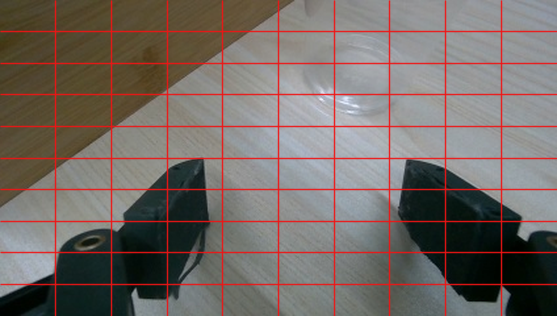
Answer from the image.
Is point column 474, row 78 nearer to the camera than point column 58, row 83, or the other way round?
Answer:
Point column 58, row 83.
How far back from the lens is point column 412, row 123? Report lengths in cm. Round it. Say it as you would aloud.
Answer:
Thirteen centimetres.
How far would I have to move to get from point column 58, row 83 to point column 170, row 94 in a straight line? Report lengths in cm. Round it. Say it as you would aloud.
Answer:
Four centimetres.
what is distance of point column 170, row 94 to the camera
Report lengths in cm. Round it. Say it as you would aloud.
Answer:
Thirteen centimetres.
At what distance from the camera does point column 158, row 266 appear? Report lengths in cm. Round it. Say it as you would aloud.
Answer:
Six centimetres.
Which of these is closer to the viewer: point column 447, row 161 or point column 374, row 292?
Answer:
Point column 374, row 292.
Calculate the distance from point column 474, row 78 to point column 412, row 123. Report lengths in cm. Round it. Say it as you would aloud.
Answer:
Five centimetres.
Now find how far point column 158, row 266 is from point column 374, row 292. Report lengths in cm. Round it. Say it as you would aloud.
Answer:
Seven centimetres.
